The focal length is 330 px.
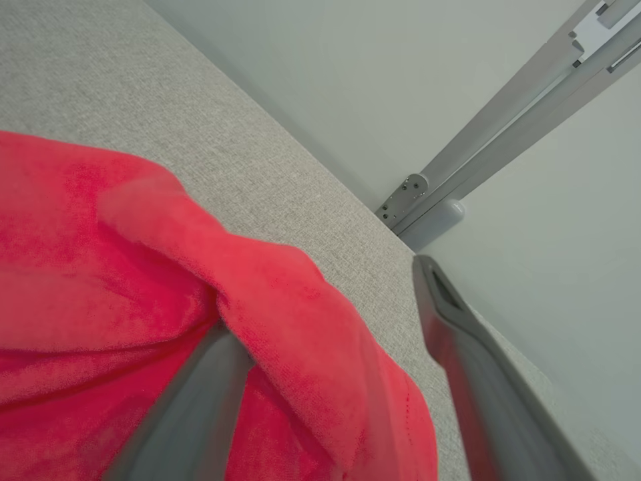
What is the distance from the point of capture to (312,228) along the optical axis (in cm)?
23.3

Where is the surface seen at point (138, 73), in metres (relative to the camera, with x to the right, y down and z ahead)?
(-0.128, -0.118, 0.232)

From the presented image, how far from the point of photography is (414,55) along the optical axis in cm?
37.9

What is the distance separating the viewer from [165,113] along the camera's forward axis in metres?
0.225

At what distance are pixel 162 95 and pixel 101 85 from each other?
0.120 ft

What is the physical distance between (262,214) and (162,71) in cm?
13.5

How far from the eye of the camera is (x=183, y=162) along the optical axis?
0.210 m

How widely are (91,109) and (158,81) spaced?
5.6cm

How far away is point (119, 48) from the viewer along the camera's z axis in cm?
23.6

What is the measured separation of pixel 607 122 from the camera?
12.40 inches

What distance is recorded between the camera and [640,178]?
0.331 metres

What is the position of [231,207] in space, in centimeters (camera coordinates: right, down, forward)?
(-5.6, -2.1, 21.0)

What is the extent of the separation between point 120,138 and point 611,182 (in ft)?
1.526

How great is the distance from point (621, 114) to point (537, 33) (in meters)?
0.117

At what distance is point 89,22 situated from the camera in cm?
23.6

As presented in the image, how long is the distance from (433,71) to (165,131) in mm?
309

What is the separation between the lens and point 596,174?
0.346 m

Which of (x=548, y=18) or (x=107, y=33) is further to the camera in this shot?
(x=548, y=18)

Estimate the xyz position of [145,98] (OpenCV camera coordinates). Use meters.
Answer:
(-0.118, -0.096, 0.223)
